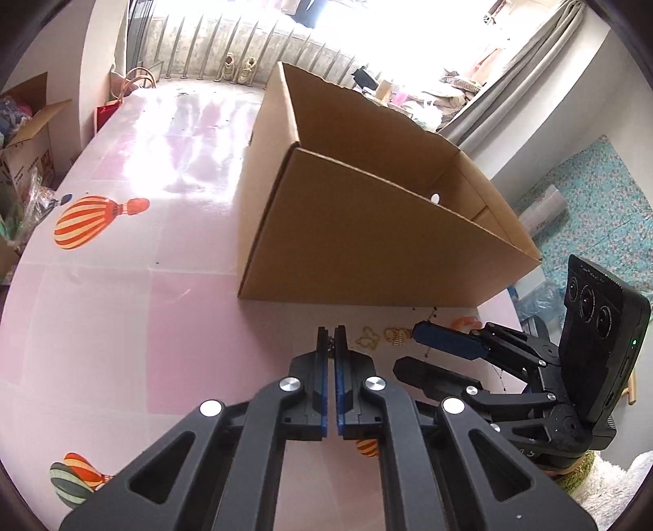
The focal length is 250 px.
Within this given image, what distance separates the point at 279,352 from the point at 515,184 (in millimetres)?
1900

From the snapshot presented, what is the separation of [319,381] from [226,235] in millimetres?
157

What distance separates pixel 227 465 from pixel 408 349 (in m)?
0.194

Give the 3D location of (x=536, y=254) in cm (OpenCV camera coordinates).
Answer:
(25.1, -2.3, 22.2)

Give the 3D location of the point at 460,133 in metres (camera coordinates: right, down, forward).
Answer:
(0.886, -0.928, 1.303)

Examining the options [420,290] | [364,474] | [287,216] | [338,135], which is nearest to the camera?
[287,216]

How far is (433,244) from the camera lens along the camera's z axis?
141 millimetres

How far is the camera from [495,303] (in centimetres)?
34.7

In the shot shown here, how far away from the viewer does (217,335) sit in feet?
0.500

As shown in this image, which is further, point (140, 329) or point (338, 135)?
point (338, 135)

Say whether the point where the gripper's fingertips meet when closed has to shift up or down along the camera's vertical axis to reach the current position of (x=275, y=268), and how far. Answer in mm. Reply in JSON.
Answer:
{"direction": "up", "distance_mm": 38}

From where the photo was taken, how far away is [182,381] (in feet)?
0.411

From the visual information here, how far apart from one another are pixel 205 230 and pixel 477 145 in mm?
1769

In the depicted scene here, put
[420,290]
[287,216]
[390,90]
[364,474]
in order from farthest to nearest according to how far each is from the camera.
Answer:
[390,90] > [420,290] > [364,474] > [287,216]

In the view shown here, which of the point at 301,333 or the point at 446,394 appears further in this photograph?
the point at 301,333

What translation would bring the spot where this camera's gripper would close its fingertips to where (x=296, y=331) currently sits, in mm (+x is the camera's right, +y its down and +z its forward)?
(-22, 7, 49)

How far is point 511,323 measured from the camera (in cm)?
34.0

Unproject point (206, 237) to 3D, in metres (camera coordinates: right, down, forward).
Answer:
(-0.098, -0.030, 0.189)

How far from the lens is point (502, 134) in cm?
112.3

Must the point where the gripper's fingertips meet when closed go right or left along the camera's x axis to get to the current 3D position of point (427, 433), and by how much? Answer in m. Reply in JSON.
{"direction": "right", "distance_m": 0.032}

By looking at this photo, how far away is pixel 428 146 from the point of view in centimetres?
30.7

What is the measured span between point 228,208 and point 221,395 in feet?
0.528

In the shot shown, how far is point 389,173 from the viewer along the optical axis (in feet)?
1.137

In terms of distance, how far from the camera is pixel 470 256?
0.162 m

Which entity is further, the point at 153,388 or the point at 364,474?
the point at 364,474

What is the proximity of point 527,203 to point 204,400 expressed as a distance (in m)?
2.121

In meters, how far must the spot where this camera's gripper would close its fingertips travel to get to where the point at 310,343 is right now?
0.052
